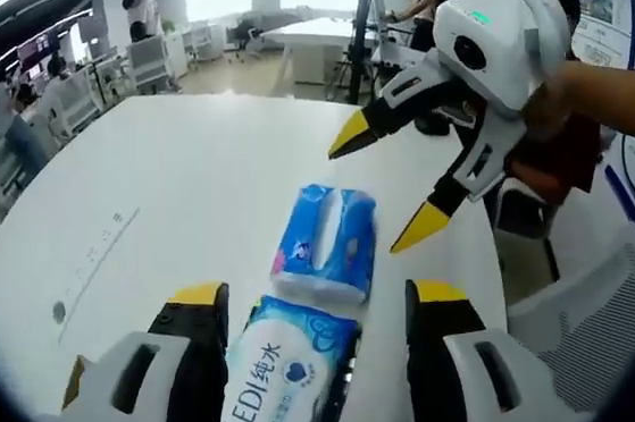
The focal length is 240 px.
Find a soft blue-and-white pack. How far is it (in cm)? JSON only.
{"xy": [341, 276], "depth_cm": 21.0}
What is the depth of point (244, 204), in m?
0.34
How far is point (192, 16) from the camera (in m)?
3.96
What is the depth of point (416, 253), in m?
0.28
